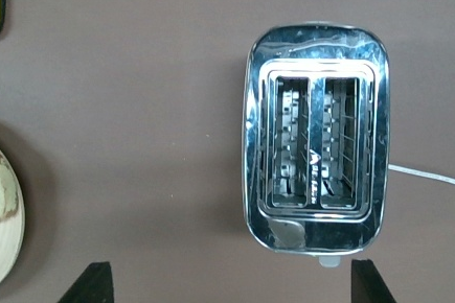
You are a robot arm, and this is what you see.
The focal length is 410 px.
Query: Moving the toaster near (317, 137) which way, left or right, would make it less off-centre in the picture?
Result: Left.
Query: The toaster near (317, 137) would fall on which page of a book spread, right or left, if the image is printed as-is?
Result: Right.
